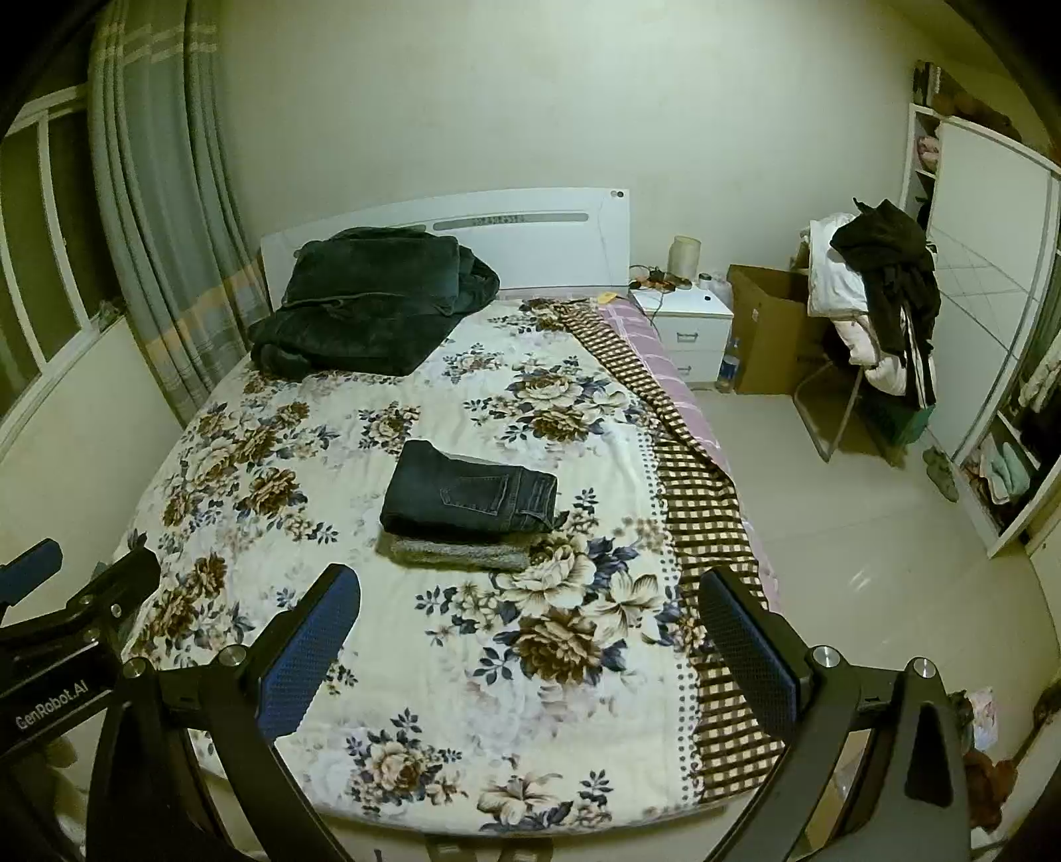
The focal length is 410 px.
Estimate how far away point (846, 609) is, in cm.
111.0
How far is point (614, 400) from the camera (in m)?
1.126
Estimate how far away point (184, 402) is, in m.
1.237
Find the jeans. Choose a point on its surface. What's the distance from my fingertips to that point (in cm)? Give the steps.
Where the fingertips would meet: at (531, 565), depth ≈ 12.9 cm
Jeans: at (439, 495), depth ≈ 75.9 cm
Forward = object depth - fingertip depth = 75.9 - 12.9 = 63.0 cm
Right of the fingertips ≈ -16.8 cm
Down from the fingertips ≈ 4.4 cm
Straight-line distance = sqrt(forward^2 + right^2 + down^2) = sqrt(63.0^2 + (-16.8)^2 + 4.4^2) = 65.3 cm
